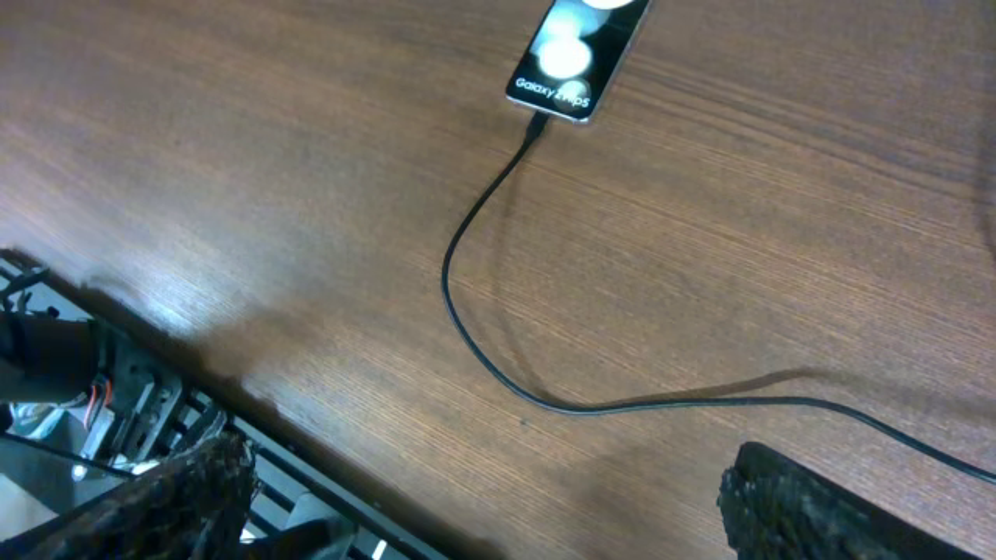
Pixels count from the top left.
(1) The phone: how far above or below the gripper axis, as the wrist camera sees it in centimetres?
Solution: Estimate: 6.1 cm up.
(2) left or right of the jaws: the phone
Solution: Easy: right.
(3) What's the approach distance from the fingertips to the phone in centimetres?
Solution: The phone is 33.6 cm ahead.
